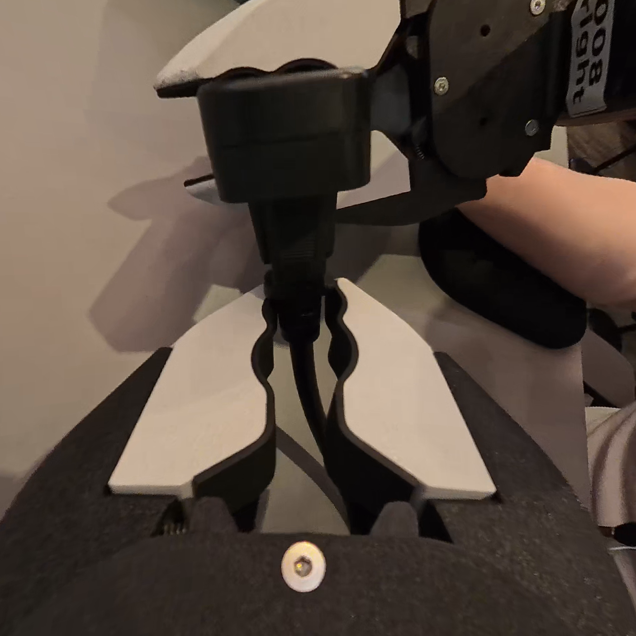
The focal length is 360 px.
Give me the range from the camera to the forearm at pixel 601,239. 279 mm
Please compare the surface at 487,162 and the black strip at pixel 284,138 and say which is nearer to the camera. the black strip at pixel 284,138
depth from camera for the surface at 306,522 192 mm
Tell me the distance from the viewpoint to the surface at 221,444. 70 mm
